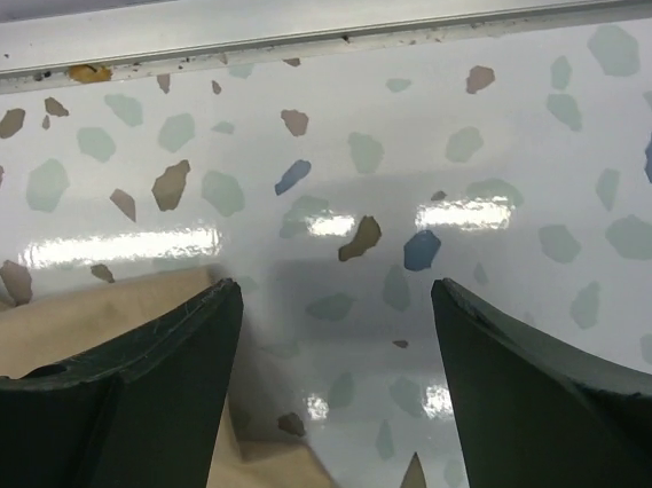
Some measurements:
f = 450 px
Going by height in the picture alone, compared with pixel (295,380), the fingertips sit higher.
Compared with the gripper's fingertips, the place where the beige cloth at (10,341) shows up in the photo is lower.
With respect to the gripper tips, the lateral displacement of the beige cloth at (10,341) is 11.2 cm left.
